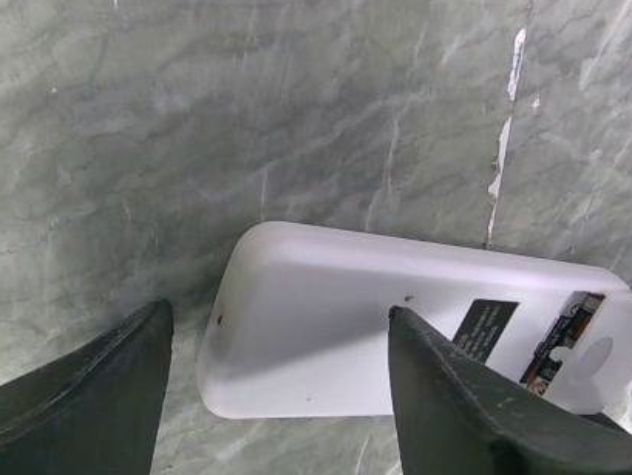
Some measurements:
Operator: Tell me how far into the scene pixel column 468, row 8 sits, measured from the camera. Tell me briefly.
Robot: Approximately 13.8 cm.
Operator: Out of pixel column 224, row 361 and pixel column 502, row 325, which one is the farther away? Answer in a sentence.
Robot: Pixel column 502, row 325 is further away.
Operator: Find the depth of pixel column 122, row 90. Tell me briefly.
Robot: Depth: 12.0 cm.
Operator: What's the z-distance of pixel column 244, row 71 from the camera? Tell me briefly.
Robot: Looks like 12.7 cm.
